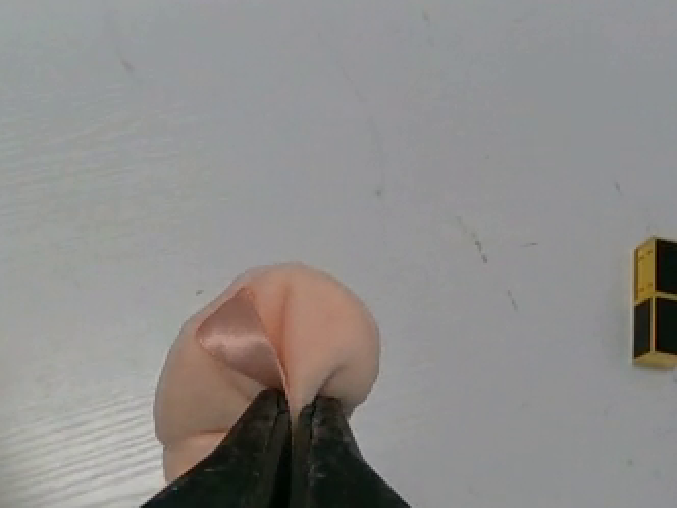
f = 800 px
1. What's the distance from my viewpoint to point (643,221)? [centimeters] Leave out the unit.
50.8
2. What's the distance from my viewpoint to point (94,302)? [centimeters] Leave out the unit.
42.7
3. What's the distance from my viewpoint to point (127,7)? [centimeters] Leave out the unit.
49.6
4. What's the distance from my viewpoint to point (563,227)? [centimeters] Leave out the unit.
49.6
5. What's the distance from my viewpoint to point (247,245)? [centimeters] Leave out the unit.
45.4
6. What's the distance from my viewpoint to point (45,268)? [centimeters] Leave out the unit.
42.9
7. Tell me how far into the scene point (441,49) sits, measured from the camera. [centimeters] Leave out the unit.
52.7
